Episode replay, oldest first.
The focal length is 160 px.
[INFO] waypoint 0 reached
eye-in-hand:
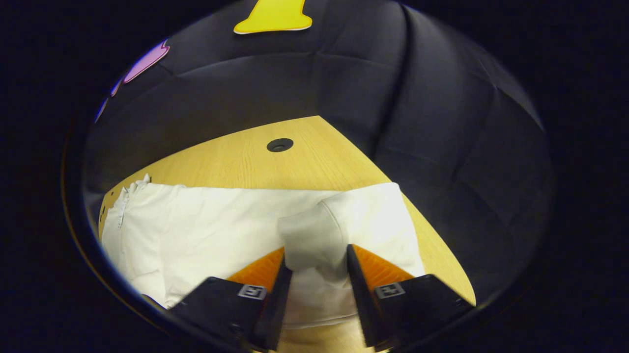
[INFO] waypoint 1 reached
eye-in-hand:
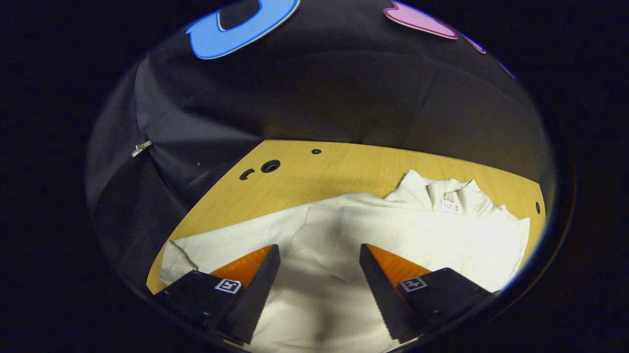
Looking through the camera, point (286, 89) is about 26 centimetres away.
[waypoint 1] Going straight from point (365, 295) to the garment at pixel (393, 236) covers 10 centimetres.
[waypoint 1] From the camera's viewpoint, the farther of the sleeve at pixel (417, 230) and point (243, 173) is point (243, 173).
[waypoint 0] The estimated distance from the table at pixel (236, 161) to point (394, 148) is 43 centimetres.
